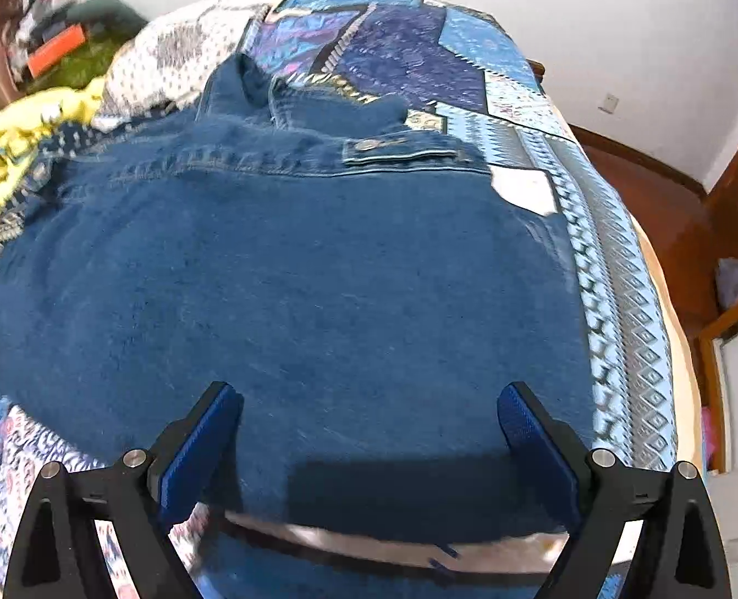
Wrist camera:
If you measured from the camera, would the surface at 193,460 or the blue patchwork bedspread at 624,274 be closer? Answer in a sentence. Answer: For the surface at 193,460 versus the blue patchwork bedspread at 624,274, closer to the camera is the surface at 193,460.
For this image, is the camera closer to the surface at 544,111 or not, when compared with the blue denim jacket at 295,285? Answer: Nope
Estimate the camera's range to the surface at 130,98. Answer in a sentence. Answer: The estimated depth of the surface at 130,98 from the camera is 37.2 centimeters.
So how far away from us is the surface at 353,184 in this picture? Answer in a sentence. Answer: Relative to the camera, the surface at 353,184 sits at a depth of 19.6 centimeters.
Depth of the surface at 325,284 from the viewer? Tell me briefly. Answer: The surface at 325,284 sits 16.0 centimeters from the camera.
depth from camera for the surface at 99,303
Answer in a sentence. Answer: Looking through the camera, the surface at 99,303 is about 14.6 centimeters away.
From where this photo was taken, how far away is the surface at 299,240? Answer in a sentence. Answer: The distance between the lens and the surface at 299,240 is 17.4 centimeters.
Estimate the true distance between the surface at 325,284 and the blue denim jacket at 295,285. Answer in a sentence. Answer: The segment joining the surface at 325,284 and the blue denim jacket at 295,285 has a length of 1.5 centimeters.
